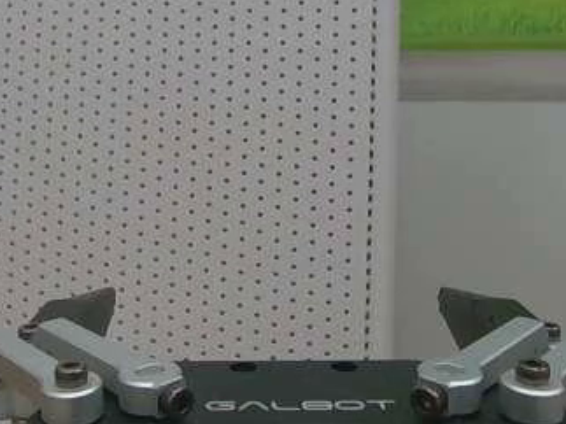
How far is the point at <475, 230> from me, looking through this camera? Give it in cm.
Approx. 116.4 centimetres.
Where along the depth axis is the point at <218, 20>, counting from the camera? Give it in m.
Approx. 0.665 metres.
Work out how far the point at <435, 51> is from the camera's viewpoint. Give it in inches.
Approx. 45.5 inches.
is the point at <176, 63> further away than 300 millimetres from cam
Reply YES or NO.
YES.
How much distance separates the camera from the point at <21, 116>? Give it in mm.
Approx. 690 millimetres.
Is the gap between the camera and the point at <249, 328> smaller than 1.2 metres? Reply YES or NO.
YES.
